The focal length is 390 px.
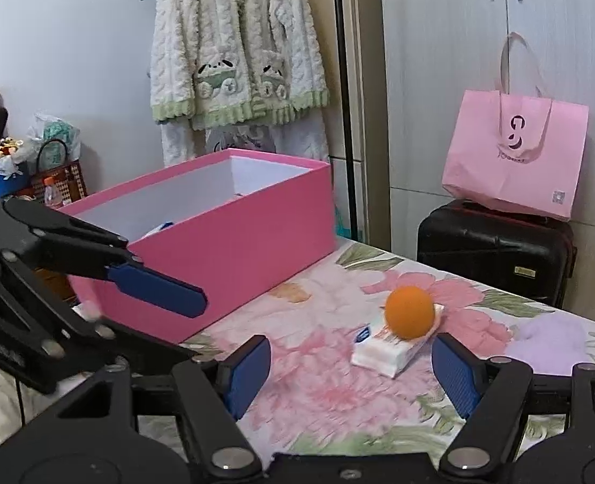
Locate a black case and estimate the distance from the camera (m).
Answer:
(496, 248), 0.767 m

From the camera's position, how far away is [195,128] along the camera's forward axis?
1.13m

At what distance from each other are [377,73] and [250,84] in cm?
44.0

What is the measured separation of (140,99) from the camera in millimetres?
1529

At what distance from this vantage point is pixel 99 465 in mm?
51

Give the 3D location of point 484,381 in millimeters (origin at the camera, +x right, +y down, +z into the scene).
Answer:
(49, 37, 92)

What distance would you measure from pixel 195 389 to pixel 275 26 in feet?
4.13

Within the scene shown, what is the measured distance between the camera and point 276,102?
1.19m

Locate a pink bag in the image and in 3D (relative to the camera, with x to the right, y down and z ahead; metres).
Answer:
(514, 157), at (0.465, -0.187, 0.760)

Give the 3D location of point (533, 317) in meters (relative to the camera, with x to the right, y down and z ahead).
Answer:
(0.220, 0.071, 0.324)

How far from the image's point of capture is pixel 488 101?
810 millimetres

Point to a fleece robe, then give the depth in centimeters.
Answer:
(236, 45), 105.1 centimeters

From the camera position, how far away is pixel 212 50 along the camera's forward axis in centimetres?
102.3

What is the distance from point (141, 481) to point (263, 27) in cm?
126.1

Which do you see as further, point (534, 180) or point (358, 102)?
point (358, 102)

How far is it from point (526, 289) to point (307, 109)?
2.952 feet

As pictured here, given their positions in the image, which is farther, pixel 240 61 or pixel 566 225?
pixel 240 61

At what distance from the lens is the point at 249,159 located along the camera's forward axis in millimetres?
551

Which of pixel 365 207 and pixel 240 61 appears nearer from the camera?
pixel 240 61

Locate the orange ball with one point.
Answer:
(410,310)

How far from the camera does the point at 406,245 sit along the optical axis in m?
1.20
